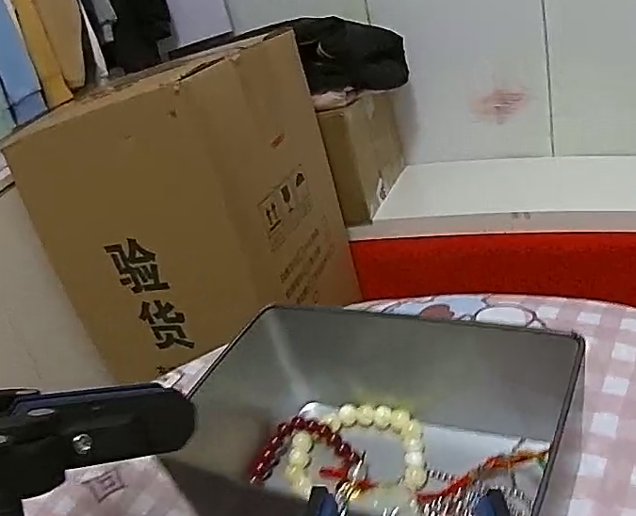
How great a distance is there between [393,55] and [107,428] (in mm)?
1146

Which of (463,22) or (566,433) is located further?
(463,22)

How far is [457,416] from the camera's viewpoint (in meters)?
0.24

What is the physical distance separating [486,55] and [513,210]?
1.306 ft

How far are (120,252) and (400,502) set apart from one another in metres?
0.80

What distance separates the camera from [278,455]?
0.878 ft

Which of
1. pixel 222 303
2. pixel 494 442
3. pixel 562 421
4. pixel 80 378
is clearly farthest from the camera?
pixel 80 378

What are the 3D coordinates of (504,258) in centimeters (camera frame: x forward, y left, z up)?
(107.0, -35.1, 0.5)

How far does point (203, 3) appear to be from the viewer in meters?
1.32

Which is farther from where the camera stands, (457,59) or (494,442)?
(457,59)

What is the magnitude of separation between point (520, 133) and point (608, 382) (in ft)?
3.78

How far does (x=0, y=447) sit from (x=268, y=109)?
82.7cm

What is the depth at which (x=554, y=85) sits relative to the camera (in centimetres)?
120.3

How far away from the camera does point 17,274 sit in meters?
0.95

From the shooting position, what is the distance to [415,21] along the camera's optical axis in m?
1.25

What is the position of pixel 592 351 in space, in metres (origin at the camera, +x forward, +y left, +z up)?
(0.267, -0.137, -0.044)

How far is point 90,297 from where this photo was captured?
1.02 m

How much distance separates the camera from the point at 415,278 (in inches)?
45.78

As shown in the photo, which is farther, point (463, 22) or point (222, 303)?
point (463, 22)

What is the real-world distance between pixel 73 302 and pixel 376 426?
0.93m

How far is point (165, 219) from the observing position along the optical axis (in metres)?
0.84

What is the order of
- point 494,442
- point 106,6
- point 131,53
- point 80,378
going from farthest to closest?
point 131,53 → point 106,6 → point 80,378 → point 494,442

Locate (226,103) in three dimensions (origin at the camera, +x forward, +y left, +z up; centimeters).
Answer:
(78.7, 12.9, 21.6)
